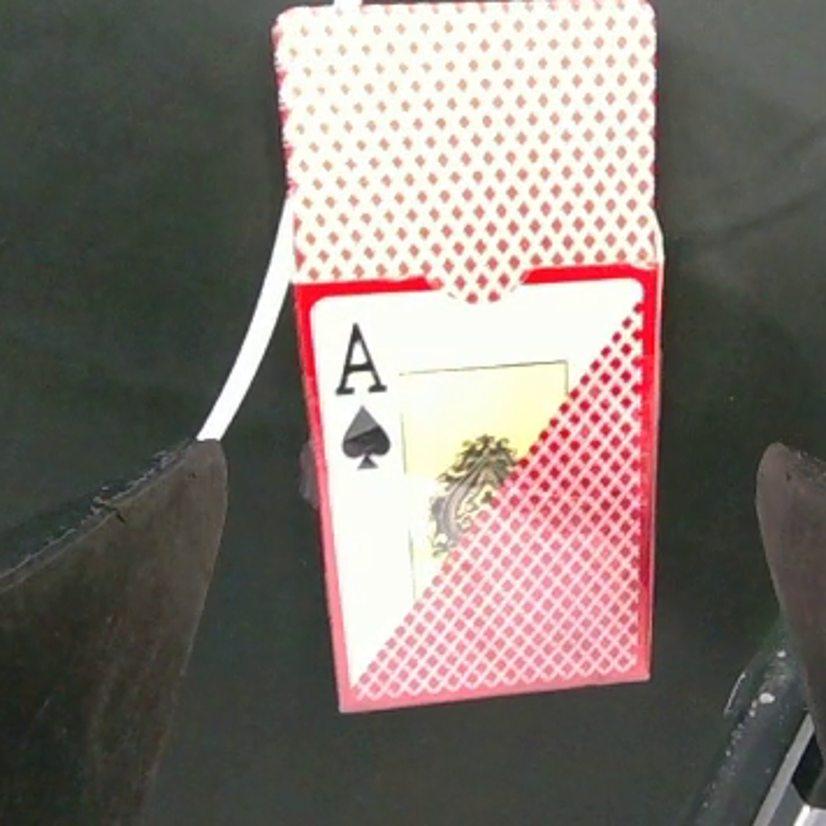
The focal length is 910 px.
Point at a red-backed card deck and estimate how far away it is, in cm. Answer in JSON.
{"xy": [469, 140], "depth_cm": 15.7}
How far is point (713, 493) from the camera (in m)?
0.204
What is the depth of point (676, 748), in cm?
22.4
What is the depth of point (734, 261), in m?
0.188
